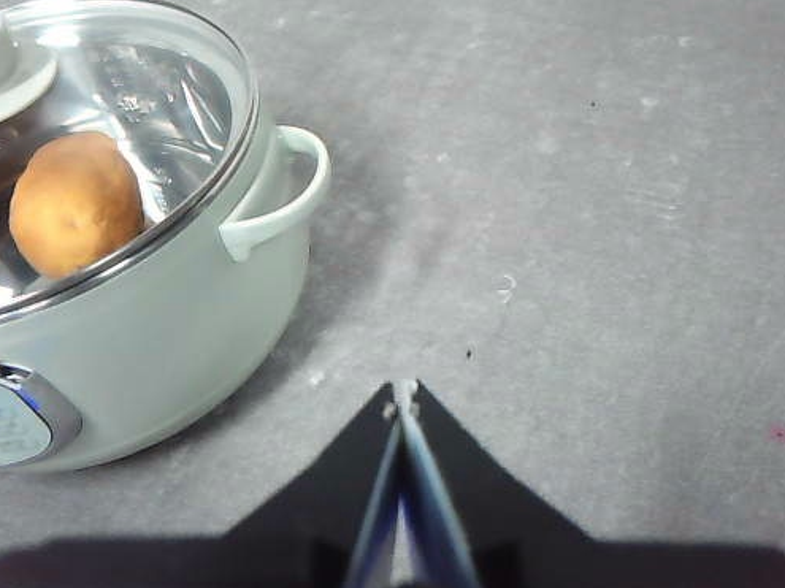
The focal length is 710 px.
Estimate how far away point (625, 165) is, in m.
0.484
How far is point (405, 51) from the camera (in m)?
0.600
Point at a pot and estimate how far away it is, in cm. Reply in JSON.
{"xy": [122, 314], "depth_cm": 29.6}
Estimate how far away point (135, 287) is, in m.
0.292
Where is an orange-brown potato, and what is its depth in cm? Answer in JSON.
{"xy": [75, 202], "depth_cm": 35.9}
